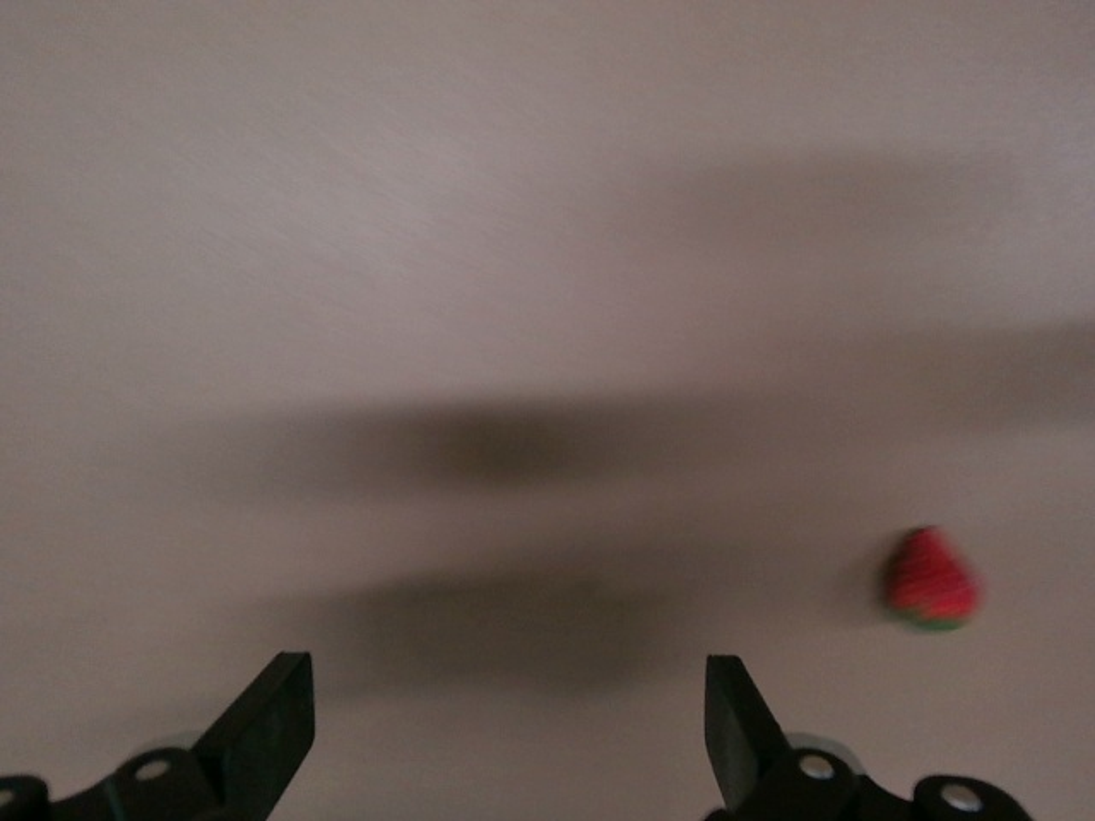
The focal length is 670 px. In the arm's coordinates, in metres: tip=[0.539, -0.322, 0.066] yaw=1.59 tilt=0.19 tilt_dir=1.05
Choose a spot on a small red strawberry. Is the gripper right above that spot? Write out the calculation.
Small red strawberry: pixel (933, 590)
Spot straight below the gripper: (489, 552)
Offset right in the picture ≈ 0.168 m
Offset up in the picture ≈ -0.023 m
Picture right, in the arm's axes = (cos(yaw), sin(yaw)) = (cos(1.59), sin(1.59)) = (-0.019, 1.000)
Picture up, in the arm's axes = (-sin(yaw), cos(yaw)) = (-1.000, -0.019)
Move = offset right × picture right + offset up × picture up = 0.168 × (-0.019, 1.000) + (-0.023) × (-1.000, -0.019) = (0.020, 0.168) m
Goal = tip + move = (0.539, -0.322) + (0.020, 0.168) = (0.559, -0.154) m
Distance to move = √(0.020² + 0.168²) = 0.169 m
Lined up (within 0.02 m)? 0.169 ≥ 0.02, so no
